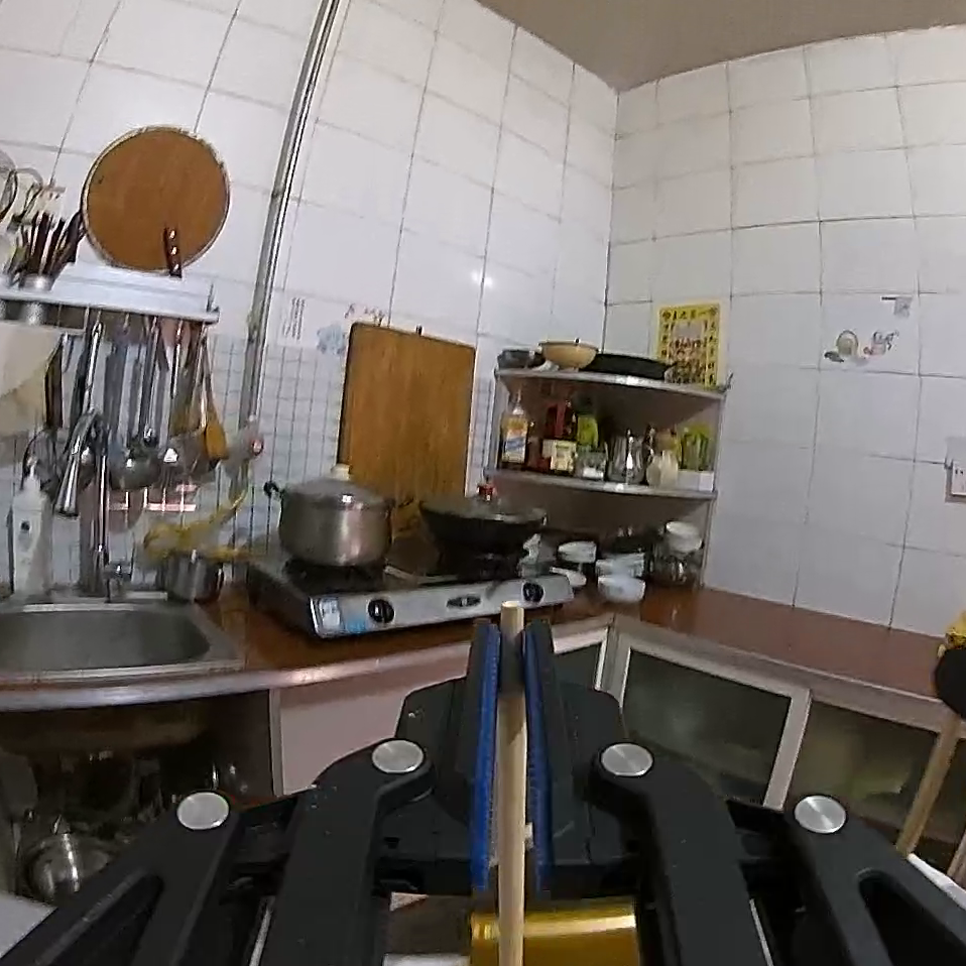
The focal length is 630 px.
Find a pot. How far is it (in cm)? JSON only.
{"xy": [339, 524], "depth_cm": 121.2}
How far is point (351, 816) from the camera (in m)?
0.065
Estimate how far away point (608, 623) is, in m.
1.551
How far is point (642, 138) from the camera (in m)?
2.198
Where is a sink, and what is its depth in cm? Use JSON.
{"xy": [92, 640], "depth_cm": 89.8}
